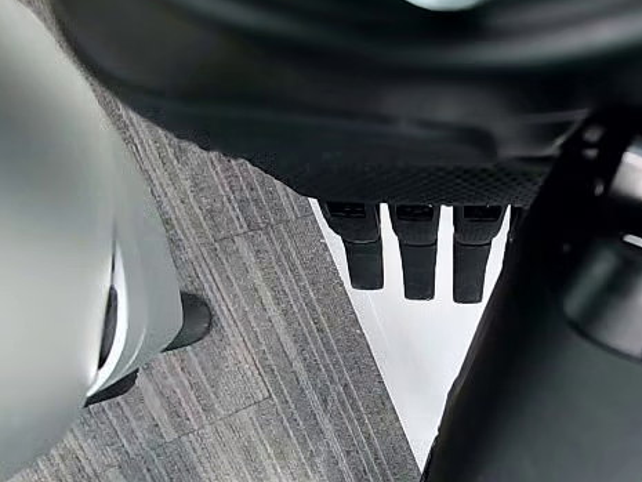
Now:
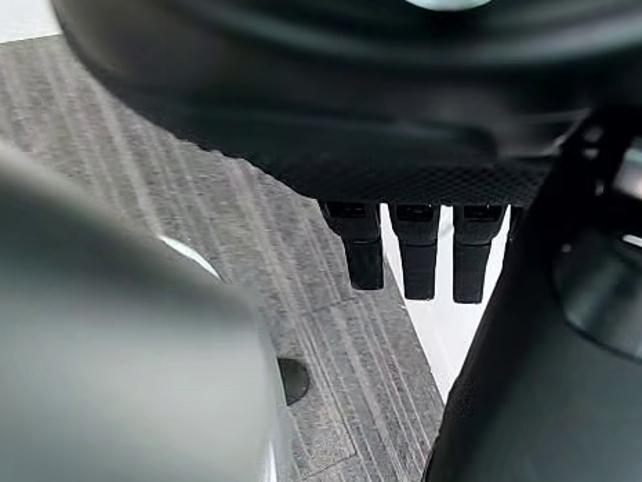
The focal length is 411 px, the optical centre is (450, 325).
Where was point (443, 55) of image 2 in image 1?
on the gripper
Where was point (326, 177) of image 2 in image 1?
on the gripper
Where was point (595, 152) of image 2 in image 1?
on the gripper
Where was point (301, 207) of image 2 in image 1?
hidden
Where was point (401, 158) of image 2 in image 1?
on the gripper
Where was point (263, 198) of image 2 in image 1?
hidden
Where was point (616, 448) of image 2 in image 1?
on the gripper
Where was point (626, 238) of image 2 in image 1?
on the gripper
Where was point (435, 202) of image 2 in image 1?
on the gripper
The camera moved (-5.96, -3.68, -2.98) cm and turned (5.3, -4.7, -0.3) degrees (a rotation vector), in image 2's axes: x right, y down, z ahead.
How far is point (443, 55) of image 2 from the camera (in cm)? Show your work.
Same point in image 1: it moves with the camera, so can't triangulate
Depth by eye ≈ 4.1 cm
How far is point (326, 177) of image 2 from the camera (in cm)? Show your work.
Same point in image 1: it moves with the camera, so can't triangulate
Depth by eye ≈ 7.2 cm
